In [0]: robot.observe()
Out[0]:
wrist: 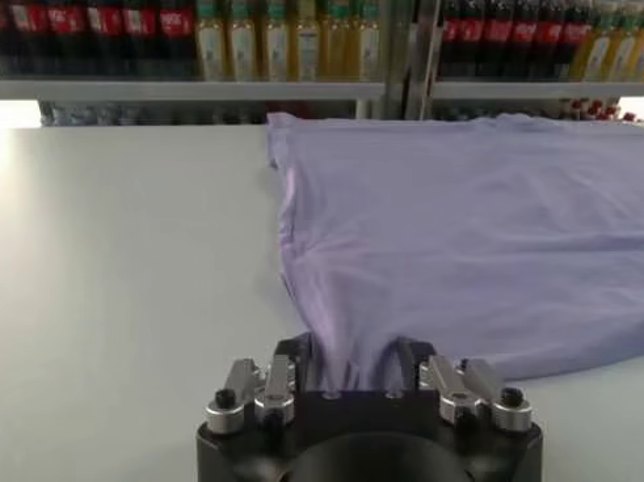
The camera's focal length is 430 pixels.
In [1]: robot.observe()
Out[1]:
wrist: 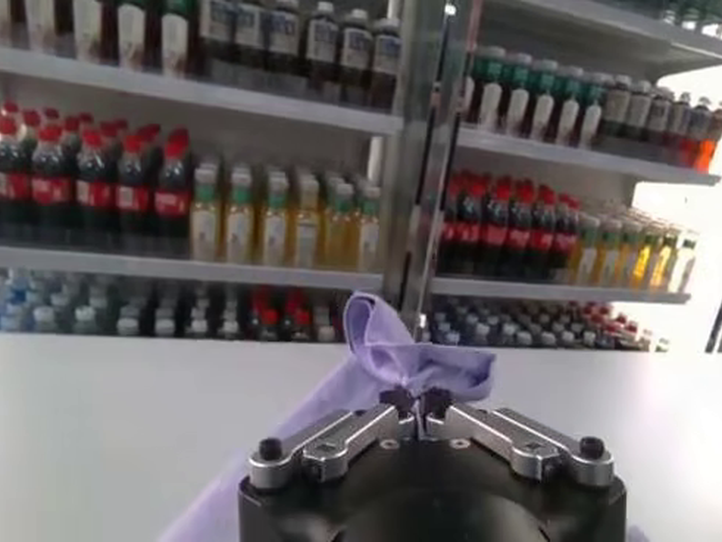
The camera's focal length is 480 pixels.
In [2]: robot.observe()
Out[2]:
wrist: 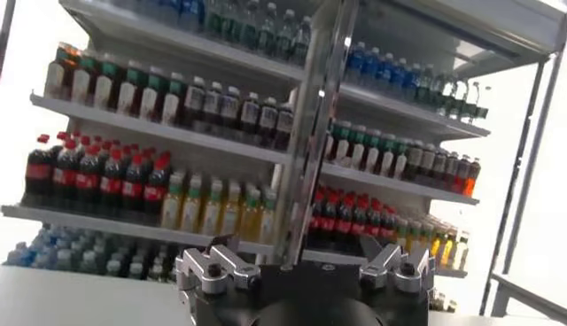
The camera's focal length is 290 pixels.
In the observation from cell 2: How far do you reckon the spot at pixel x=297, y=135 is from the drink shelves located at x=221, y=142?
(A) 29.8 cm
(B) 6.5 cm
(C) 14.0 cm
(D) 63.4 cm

(A)

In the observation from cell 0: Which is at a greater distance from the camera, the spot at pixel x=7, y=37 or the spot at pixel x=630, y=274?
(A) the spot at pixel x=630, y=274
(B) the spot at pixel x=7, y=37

(B)

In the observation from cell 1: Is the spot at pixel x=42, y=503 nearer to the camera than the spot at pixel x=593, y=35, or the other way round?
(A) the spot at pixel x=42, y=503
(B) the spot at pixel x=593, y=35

(A)

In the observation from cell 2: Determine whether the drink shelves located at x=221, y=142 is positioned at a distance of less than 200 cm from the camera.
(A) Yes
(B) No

(A)

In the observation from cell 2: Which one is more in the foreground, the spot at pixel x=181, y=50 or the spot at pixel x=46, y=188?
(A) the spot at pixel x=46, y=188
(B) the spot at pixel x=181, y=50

(A)

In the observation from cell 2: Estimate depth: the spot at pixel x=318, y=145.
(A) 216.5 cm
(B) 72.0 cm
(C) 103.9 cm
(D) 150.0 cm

(C)

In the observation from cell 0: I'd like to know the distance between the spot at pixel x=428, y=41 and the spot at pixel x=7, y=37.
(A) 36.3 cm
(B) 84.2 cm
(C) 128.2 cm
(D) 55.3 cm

(B)

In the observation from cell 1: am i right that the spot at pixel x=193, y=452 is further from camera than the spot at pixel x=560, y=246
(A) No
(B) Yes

(A)

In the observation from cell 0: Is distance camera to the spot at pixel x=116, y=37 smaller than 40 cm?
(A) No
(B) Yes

(A)

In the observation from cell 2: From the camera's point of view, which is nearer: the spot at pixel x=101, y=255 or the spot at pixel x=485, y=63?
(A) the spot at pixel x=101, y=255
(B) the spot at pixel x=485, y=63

(A)

